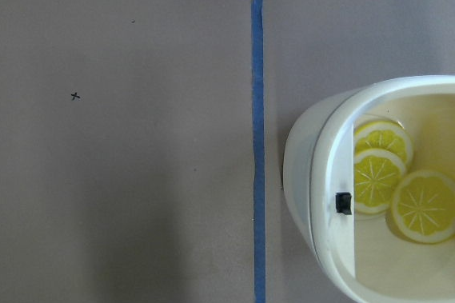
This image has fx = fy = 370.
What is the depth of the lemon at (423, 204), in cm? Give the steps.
Actual size ≈ 6.0 cm
Opposite edges: (423, 169), (423, 242)
Size in the image = 242 - 169 = 73 px
Depth = focal length * actual size / size in the image = 370 * 6.0 / 73 = 30.4 cm
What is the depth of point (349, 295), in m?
0.206
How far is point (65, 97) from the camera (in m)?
0.339
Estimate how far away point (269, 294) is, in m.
0.349
